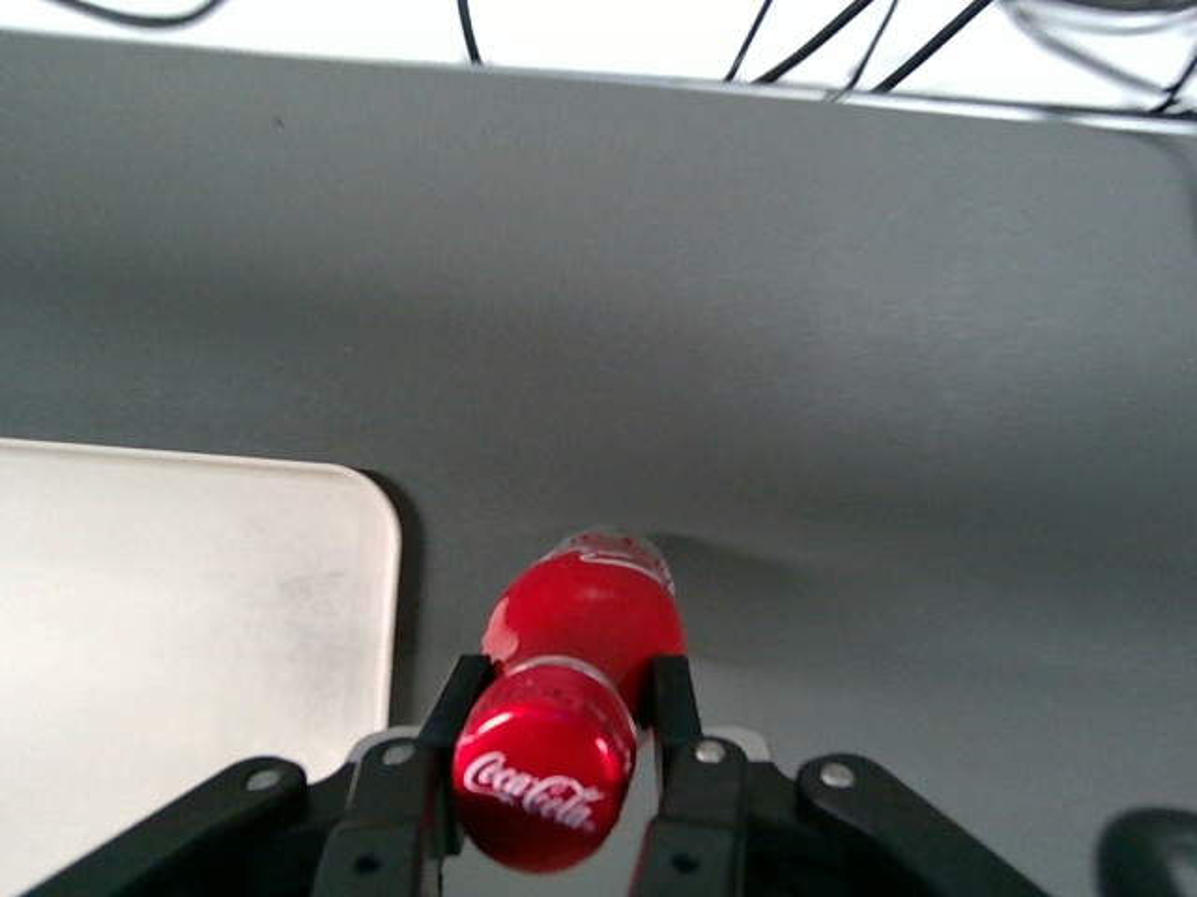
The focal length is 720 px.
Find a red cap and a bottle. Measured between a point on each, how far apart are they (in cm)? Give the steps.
Red cap: at (547, 746), depth ≈ 10.7 cm
Bottle: at (575, 630), depth ≈ 14.9 cm
Difference across the image ≈ 0.7 cm
Depth difference = 14.9 − 10.7 = 4.2 cm
Straight-line distance = √(difference across the image² + depth difference²) = √(0.7² + 4.2²) = 4.3 cm
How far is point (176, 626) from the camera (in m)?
0.331
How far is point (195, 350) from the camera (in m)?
0.334
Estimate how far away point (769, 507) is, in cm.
32.8
